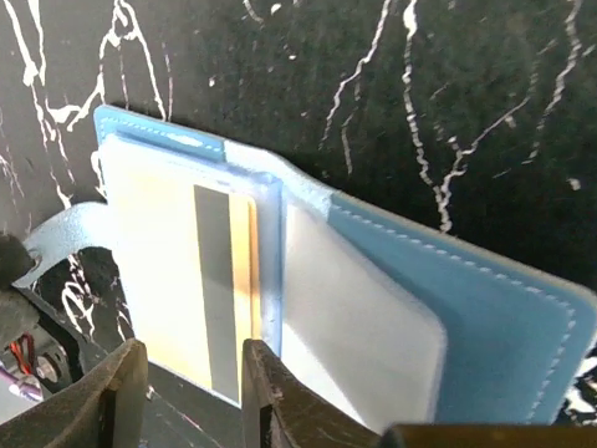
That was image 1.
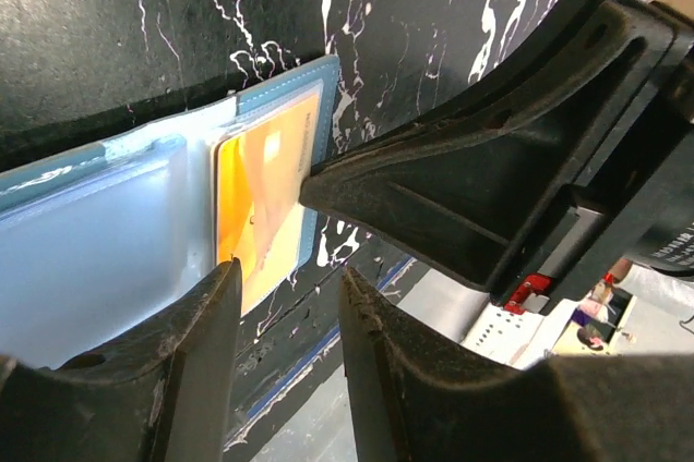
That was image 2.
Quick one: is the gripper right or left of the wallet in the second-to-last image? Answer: Left
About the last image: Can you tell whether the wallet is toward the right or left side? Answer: Left
